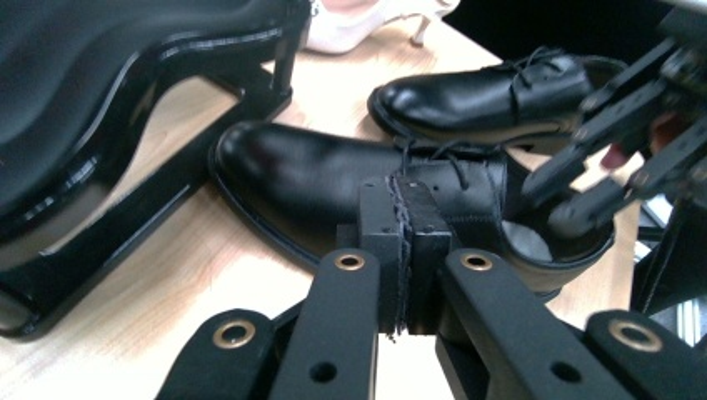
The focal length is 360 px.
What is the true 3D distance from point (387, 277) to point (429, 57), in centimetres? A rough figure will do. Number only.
43
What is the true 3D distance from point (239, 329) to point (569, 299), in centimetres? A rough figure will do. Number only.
34
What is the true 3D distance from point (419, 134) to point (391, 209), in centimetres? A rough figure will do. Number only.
25
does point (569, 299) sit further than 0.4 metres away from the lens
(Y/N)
N
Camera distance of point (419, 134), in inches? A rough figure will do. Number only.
13
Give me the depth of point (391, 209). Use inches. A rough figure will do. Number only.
4
